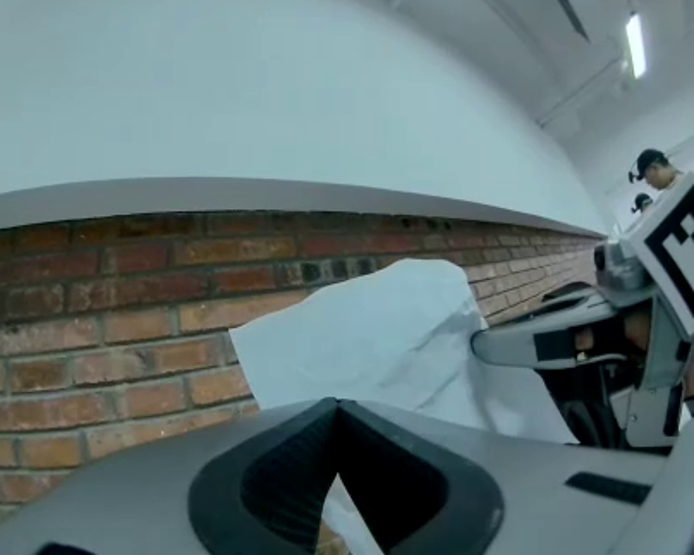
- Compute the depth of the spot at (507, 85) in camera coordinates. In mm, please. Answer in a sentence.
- The spot at (507, 85) has a depth from the camera of 2087 millimetres.
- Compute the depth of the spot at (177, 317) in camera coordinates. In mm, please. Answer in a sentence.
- The spot at (177, 317) has a depth from the camera of 363 millimetres.
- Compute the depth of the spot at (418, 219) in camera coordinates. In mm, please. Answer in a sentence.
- The spot at (418, 219) has a depth from the camera of 743 millimetres.
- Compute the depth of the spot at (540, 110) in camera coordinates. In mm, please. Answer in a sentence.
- The spot at (540, 110) has a depth from the camera of 2470 millimetres.
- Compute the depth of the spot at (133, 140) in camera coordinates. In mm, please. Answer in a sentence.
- The spot at (133, 140) has a depth from the camera of 261 millimetres.
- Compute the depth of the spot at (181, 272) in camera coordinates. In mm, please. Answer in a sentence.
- The spot at (181, 272) has a depth from the camera of 386 millimetres.
